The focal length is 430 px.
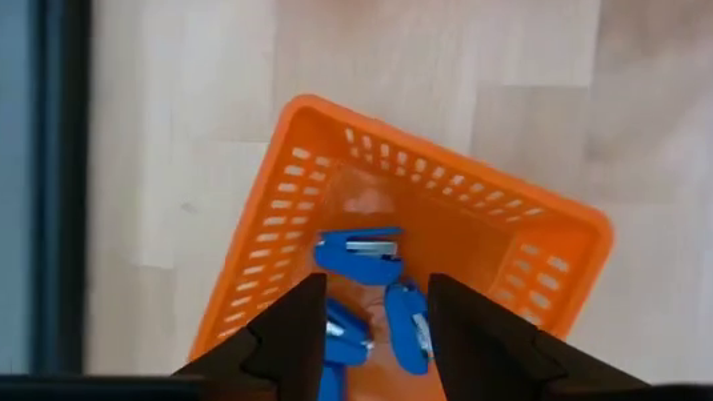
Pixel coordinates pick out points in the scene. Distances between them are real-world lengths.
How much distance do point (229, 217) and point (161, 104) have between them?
6.7 cm

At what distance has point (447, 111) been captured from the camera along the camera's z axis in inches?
7.69

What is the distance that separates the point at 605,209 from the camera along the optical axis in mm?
188

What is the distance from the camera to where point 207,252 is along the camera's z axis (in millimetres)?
213

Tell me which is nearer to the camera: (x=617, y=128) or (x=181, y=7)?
(x=617, y=128)

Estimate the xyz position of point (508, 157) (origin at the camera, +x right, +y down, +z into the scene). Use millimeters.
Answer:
(66, -18, 192)

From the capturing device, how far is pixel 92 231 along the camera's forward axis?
0.724 ft

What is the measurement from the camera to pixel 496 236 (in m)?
0.192

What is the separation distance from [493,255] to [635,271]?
0.059m

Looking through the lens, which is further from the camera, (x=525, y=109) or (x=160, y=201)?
(x=160, y=201)

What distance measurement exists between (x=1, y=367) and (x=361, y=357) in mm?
212

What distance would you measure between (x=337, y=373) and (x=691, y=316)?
15.1 centimetres

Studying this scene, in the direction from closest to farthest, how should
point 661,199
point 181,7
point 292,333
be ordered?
point 292,333 → point 661,199 → point 181,7

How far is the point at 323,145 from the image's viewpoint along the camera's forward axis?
17.2 cm

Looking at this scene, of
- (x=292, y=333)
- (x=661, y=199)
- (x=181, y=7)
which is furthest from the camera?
(x=181, y=7)

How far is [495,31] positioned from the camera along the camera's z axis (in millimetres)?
192

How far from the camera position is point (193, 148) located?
212mm

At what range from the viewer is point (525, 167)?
0.191m

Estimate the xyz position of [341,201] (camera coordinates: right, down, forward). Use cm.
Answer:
(-0.7, 0.1, 20.0)

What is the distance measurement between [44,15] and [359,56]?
6.07 inches

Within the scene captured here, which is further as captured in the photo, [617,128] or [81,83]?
[81,83]

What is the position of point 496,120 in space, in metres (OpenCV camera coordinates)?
(0.061, -0.035, 0.193)

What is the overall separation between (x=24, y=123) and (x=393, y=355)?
0.219m
